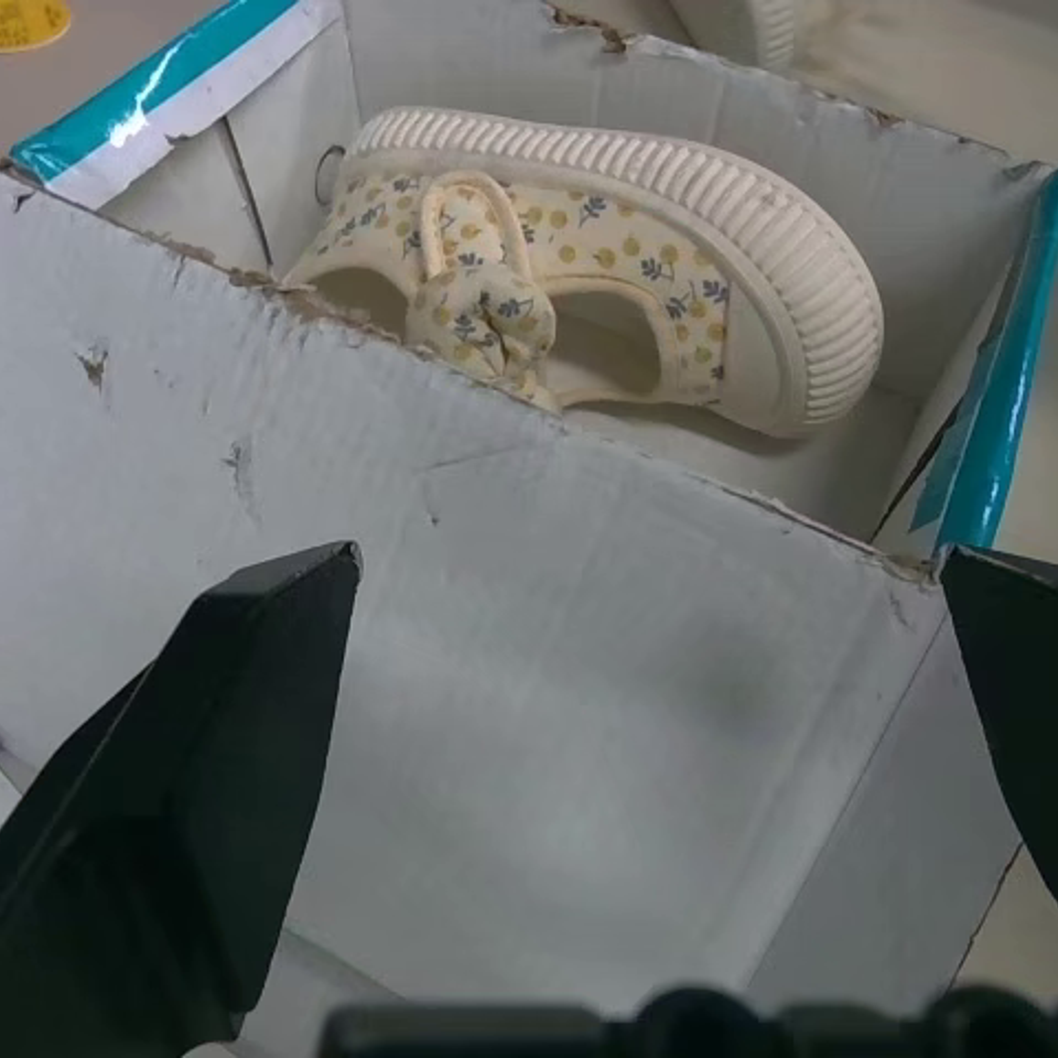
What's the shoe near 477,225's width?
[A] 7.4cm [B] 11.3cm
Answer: [A]
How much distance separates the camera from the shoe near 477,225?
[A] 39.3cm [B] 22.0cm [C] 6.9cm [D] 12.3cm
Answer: [B]
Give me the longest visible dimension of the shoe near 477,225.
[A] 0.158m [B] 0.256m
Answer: [A]
